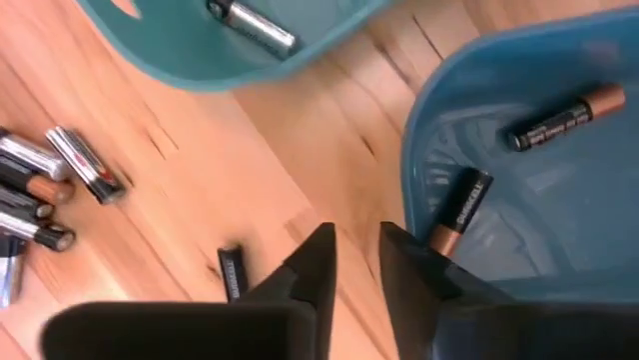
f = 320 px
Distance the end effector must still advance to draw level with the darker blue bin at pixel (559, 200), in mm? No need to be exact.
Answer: Projected onto the approach axis, the distance from the fingertips to the darker blue bin at pixel (559, 200) comes to 56 mm.
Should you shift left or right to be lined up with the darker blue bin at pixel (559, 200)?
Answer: To grasp the darker blue bin at pixel (559, 200), the jaws have to slide right.
